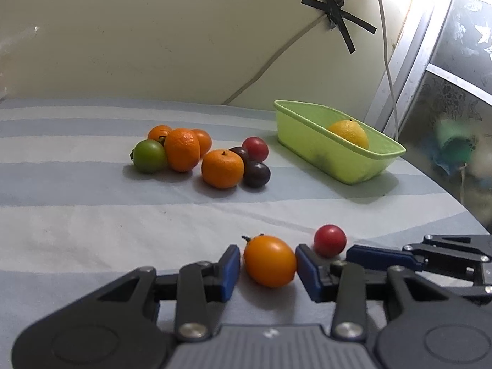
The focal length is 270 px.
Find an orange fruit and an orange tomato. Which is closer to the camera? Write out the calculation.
Orange fruit: at (221, 166), depth: about 21.5 cm
Orange tomato: at (269, 259), depth: about 13.9 cm
Depths: 13.9 < 21.5
Closer: orange tomato
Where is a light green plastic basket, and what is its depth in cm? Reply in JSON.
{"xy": [302, 122], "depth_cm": 31.0}
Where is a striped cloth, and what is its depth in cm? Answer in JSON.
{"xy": [70, 217], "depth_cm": 14.1}
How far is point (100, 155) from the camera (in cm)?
20.9
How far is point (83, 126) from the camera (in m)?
0.25
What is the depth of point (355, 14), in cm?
48.5
